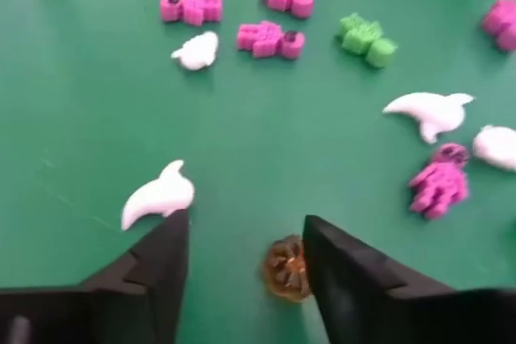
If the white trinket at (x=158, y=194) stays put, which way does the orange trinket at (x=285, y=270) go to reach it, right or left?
left
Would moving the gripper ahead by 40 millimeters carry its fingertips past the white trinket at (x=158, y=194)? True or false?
true
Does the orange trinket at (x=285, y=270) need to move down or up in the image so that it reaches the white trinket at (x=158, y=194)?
up
